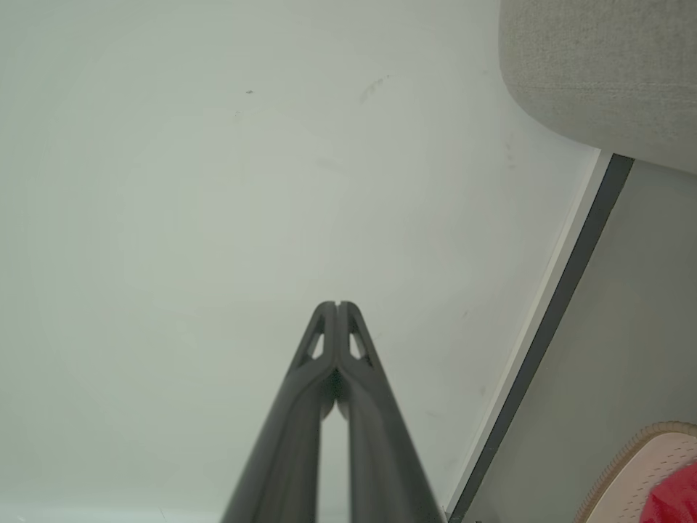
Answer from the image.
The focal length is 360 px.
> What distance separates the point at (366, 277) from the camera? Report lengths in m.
About 0.624 m from the camera.
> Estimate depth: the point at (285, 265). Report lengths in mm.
The point at (285, 265) sits about 601 mm away.
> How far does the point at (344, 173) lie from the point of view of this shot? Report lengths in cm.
Roughly 54.6 cm.
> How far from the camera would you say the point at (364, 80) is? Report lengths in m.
Approximately 0.497 m.
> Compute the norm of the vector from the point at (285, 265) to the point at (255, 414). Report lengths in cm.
My estimate is 36.7 cm.
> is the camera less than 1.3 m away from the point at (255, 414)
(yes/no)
yes
